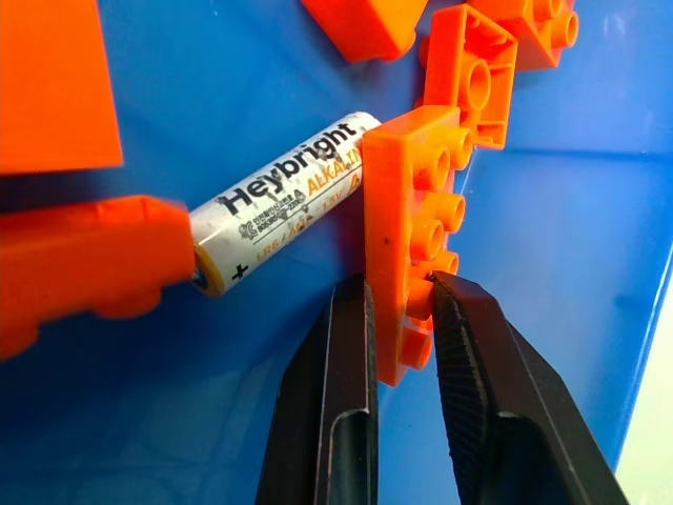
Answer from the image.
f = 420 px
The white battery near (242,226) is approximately 14 millimetres in width.
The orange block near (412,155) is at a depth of 81 millimetres.
